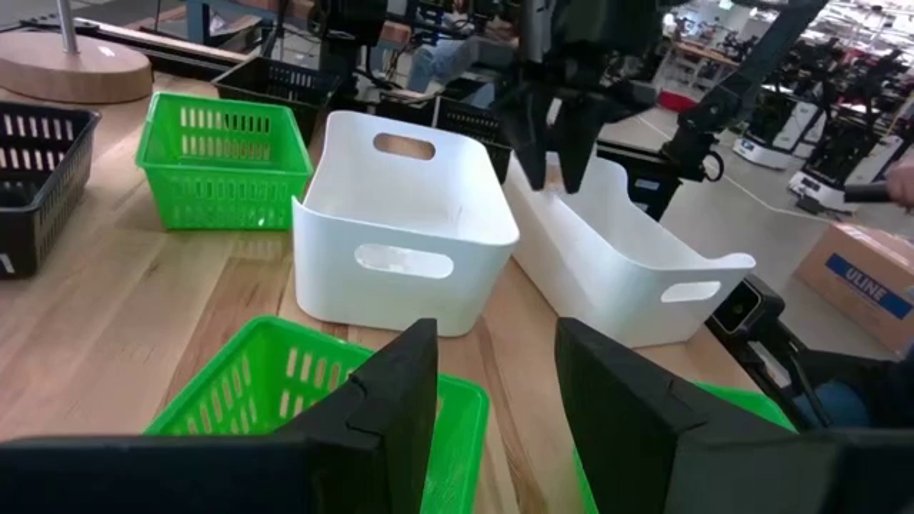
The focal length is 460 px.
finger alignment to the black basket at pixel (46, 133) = left: 31 cm and up: 3 cm
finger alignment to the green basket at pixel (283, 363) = left: 9 cm and down: 6 cm
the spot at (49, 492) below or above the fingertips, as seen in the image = below
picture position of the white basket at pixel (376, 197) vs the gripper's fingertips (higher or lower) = higher
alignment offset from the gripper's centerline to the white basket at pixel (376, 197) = left: 9 cm and down: 3 cm
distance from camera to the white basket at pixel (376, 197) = 42 cm
